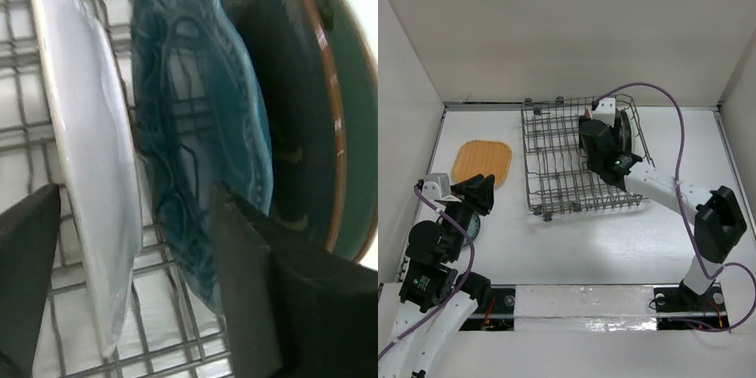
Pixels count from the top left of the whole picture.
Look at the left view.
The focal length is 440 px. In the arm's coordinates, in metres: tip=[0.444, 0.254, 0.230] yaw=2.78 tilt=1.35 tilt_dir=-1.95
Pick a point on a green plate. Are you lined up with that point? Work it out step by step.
Green plate: at (357, 114)
Spot straight below the gripper: (128, 281)
Error right in the image ~ 0.089 m
Error up in the image ~ 0.036 m
Image right, in the arm's axes = (cos(yaw), sin(yaw)) = (cos(2.78), sin(2.78)) = (-0.935, 0.354)
Image up, in the arm's axes = (-sin(yaw), cos(yaw)) = (-0.354, -0.935)
Move = error right * image right + error up * image up = 0.089 * (-0.935, 0.354) + 0.036 * (-0.354, -0.935) = (-0.096, -0.002) m
Goal = tip + move = (0.444, 0.254) + (-0.096, -0.002) = (0.348, 0.252) m
Length of the move = sqrt((-0.096)**2 + (-0.002)**2) = 0.096 m
Lined up (within 0.02 m)? 0.096 >= 0.02, so no
